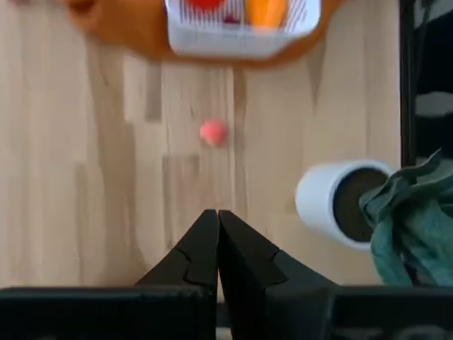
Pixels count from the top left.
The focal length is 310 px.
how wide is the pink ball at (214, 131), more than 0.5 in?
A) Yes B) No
A)
